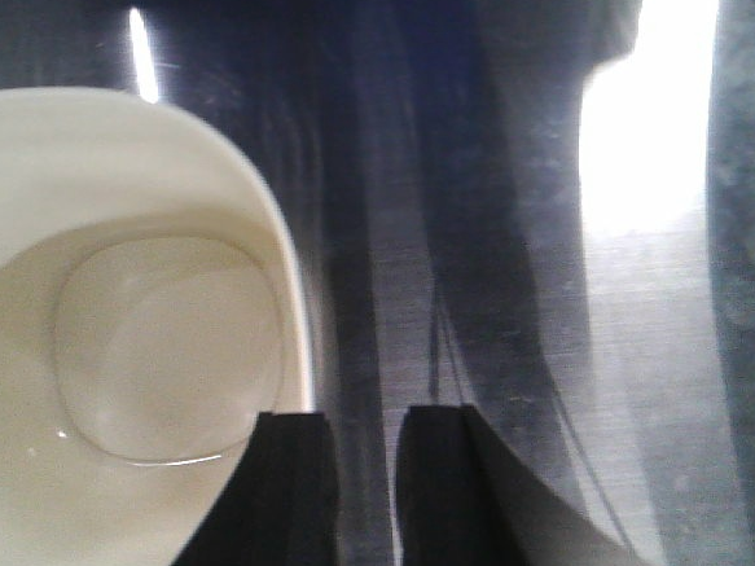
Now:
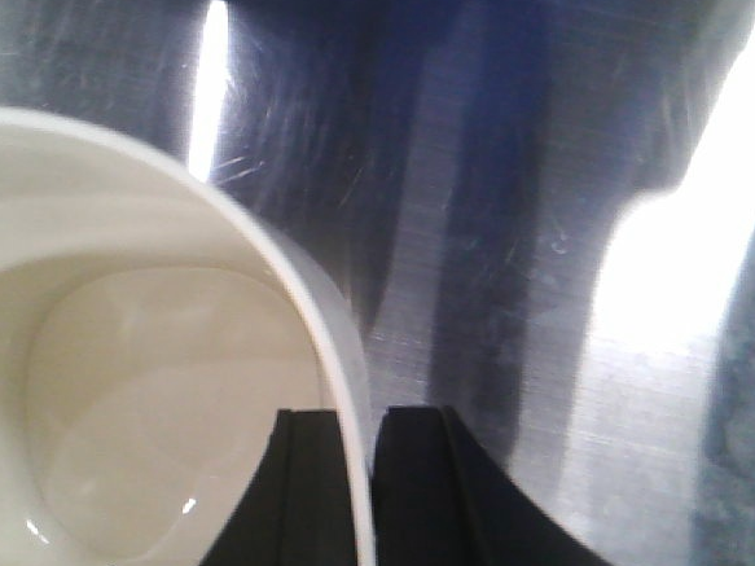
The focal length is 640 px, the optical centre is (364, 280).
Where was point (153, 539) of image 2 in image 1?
hidden
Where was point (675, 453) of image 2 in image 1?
[699, 281]
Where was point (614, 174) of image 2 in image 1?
[575, 52]
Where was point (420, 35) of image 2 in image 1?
out of view
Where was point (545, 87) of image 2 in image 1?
out of view
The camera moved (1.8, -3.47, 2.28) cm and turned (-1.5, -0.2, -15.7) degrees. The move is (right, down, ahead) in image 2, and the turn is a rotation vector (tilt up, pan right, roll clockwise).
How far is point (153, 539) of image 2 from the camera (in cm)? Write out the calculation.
Match in image 1: hidden, so can't triangulate
Estimated depth: about 18.0 cm
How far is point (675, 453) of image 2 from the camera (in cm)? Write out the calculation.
Match in image 1: (699, 281)
Lens distortion: small
Corrected for the turn = (699, 281) rotated by (1.5, 0.2, 15.7) degrees = (691, 355)
Disparity in y = 355 - 453 = -98 px
Pixels from centre = 355 - 280 = 75 px
Depth = (focal length * move down - pixels from centre * move ahead) / disparity = (640 * (-3.47) - 75 * 2.28) / (-98) = (-2220.8 - 171) / (-98) = -2391.8 / (-98) = 24.4 cm
